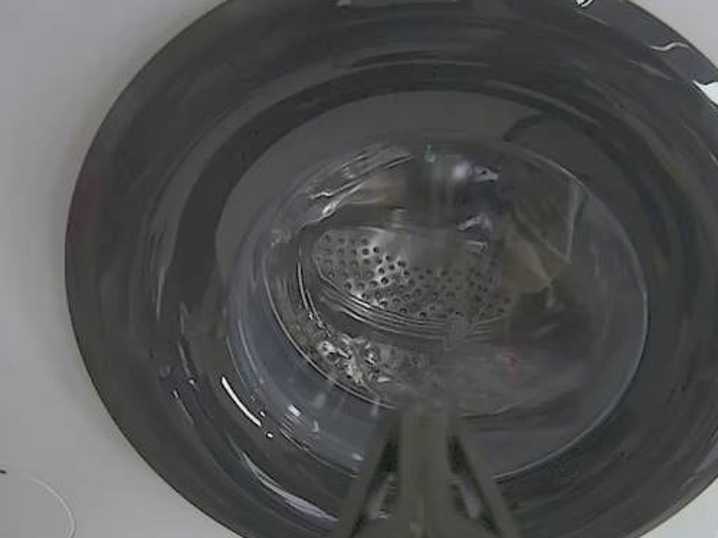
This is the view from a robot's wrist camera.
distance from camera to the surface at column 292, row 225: 51.6 centimetres
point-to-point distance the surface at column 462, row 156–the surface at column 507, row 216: 5.6 centimetres
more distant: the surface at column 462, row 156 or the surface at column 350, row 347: the surface at column 350, row 347
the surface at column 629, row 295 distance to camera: 48.5 centimetres
